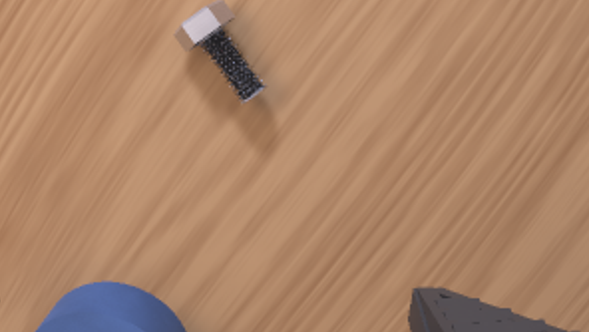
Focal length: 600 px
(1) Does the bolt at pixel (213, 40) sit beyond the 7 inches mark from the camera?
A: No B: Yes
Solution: B
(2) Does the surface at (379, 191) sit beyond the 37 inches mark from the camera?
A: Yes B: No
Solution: B
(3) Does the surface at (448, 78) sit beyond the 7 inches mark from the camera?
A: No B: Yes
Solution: B
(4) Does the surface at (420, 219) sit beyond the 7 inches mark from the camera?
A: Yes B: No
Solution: A
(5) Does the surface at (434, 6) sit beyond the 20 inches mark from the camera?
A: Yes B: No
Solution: B
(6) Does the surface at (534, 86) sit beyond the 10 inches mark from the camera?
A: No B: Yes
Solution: B
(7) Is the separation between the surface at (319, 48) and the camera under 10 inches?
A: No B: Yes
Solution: A
